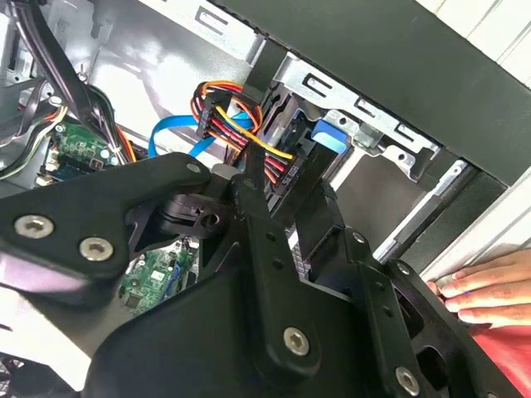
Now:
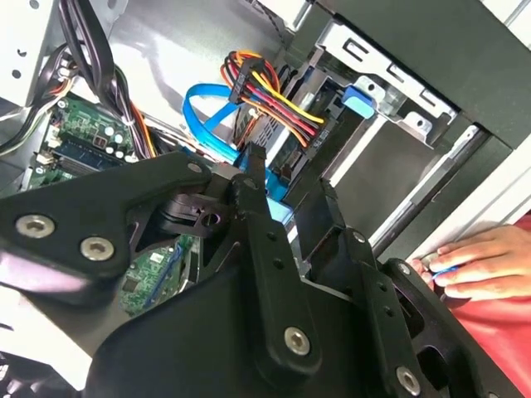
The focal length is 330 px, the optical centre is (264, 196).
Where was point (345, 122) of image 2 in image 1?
[318, 157]
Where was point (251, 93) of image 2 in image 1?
[218, 128]
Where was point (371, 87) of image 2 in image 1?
[342, 121]
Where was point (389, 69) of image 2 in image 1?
[357, 104]
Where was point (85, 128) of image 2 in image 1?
[82, 151]
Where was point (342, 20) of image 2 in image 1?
[298, 56]
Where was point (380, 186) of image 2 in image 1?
[372, 215]
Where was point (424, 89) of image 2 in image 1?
[399, 124]
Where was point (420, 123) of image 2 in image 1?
[401, 156]
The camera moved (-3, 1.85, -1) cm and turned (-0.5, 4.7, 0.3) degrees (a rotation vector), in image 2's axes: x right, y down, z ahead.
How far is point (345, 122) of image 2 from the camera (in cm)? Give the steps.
Same point in image 1: (318, 157)
Lens distortion: small
Without the rotation = (318, 157) rotated by (0.5, -4.7, -0.3) degrees = (290, 154)
Shift in x = 290 - 345 = -55 px
Pixels from centre = 290 - 264 = 26 px
Depth = (focal length × move right - pixels from centre × move ahead) / shift = (330 × (-3) - 26 × (-1)) / (-55) = (-990 - (-26)) / (-55) = -964 / (-55) = 17.5 cm
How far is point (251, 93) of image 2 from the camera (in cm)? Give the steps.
Same point in image 1: (218, 128)
Lens distortion: small
Without the rotation = (218, 128) rotated by (0.5, -4.7, -0.3) degrees = (190, 124)
Shift in x = 190 - 251 = -61 px
Pixels from centre = 190 - 264 = -74 px
Depth = (focal length × move right - pixels from centre × move ahead) / shift = (330 × (-3) - (-74) × (-1)) / (-61) = (-990 - 74) / (-61) = -1064 / (-61) = 17.4 cm
